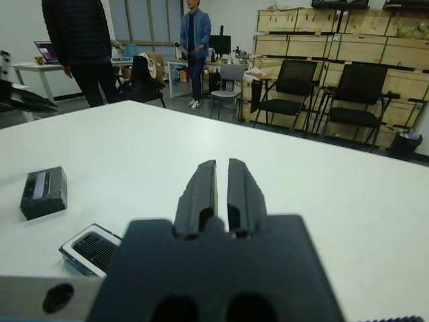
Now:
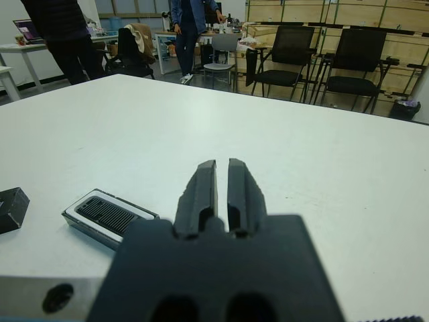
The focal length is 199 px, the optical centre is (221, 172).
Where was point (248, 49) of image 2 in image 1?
[253, 80]
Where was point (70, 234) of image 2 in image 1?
[65, 271]
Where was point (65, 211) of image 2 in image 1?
[62, 247]
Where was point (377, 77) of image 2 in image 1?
[378, 110]
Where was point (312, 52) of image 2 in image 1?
[315, 84]
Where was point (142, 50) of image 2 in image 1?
[154, 76]
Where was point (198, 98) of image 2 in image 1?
[203, 128]
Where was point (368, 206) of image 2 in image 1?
[365, 255]
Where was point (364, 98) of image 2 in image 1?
[366, 129]
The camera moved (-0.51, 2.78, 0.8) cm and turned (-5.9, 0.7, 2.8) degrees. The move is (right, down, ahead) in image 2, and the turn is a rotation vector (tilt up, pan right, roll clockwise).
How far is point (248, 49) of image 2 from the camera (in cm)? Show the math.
Same point in image 1: (253, 80)
Lens distortion: small
Corrected for the turn = (253, 80) rotated by (5.9, -0.7, -2.8) degrees = (247, 52)
Disparity in y = 52 − 49 = 3 px, too small to triangulate
Depth by eye ≈ 225.6 cm
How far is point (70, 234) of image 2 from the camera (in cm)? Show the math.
Same point in image 1: (65, 271)
Lens distortion: small
Corrected for the turn = (65, 271) rotated by (5.9, -0.7, -2.8) degrees = (73, 255)
Disparity in y = 255 − 234 = 21 px
Pixels from centre = 255 − 172 = 83 px
Depth = (focal length × move down − pixels from centre × move ahead) ÷ disparity = (199 × 2.78 − 83 × 0.8) ÷ 21 = (553.22 − 66.4) ÷ 21 = 486.82 ÷ 21 = 23.2 cm
